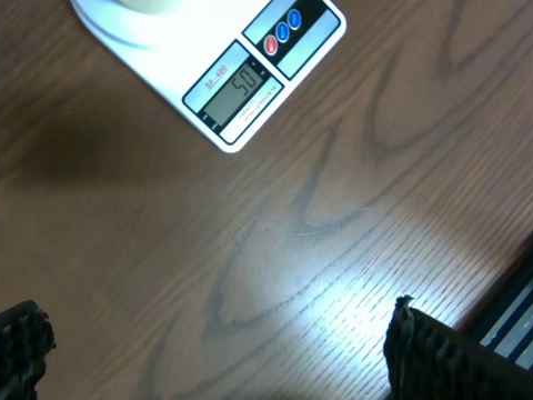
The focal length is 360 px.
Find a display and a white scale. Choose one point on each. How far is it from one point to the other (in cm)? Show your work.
Display: at (235, 92), depth ≈ 29.2 cm
White scale: at (225, 53), depth ≈ 28.9 cm
Difference across the image ≈ 3.1 cm
Depth difference = 29.2 − 28.9 = 0.3 cm
Straight-line distance = √(difference across the image² + depth difference²) = √(3.1² + 0.3²) = 3.1 cm
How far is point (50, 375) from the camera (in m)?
0.302
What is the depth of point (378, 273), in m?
0.312
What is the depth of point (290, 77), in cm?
29.7
